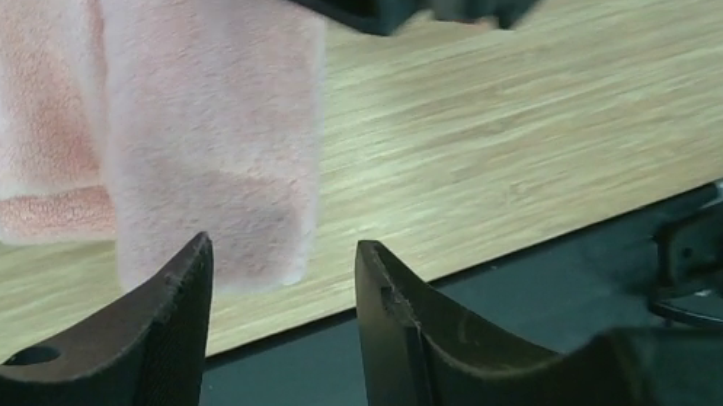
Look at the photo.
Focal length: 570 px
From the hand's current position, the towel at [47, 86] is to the left.
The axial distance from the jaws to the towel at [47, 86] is 81 mm.
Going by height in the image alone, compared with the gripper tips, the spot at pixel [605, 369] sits lower.
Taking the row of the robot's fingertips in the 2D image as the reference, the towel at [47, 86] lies above it.
